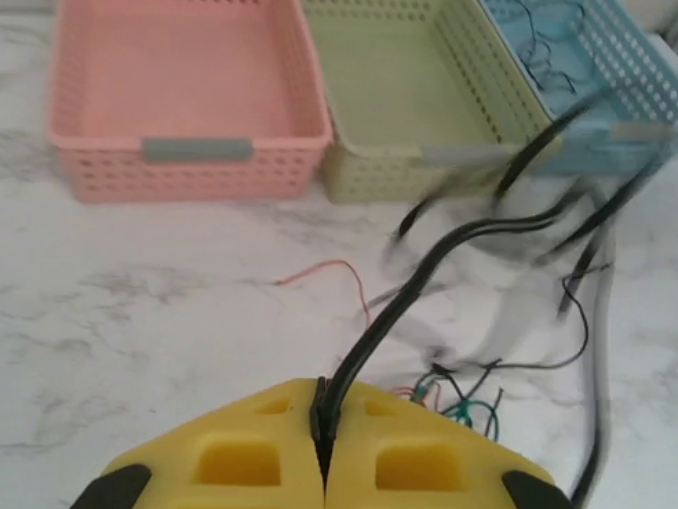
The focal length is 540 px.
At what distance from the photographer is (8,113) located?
0.466 meters

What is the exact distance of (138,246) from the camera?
423mm

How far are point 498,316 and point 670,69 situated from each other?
37.6 cm

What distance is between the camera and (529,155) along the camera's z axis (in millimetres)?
482

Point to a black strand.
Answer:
(434, 266)

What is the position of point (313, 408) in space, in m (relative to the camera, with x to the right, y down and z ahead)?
(-0.004, 0.023, 0.081)

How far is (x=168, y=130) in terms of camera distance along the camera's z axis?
1.614ft

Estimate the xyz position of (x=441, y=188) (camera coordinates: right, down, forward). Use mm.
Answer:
(96, -62, 505)

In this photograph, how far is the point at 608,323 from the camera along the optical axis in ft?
1.605

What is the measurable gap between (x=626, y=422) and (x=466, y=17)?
17.47 inches

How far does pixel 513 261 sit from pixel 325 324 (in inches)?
7.71

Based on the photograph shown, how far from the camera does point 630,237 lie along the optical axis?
0.558 m

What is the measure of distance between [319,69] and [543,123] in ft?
0.700

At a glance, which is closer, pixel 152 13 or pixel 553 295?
pixel 553 295

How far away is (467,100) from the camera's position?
1.990 feet

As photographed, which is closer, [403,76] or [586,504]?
[586,504]

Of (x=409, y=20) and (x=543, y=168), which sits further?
(x=409, y=20)

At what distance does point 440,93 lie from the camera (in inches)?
24.20
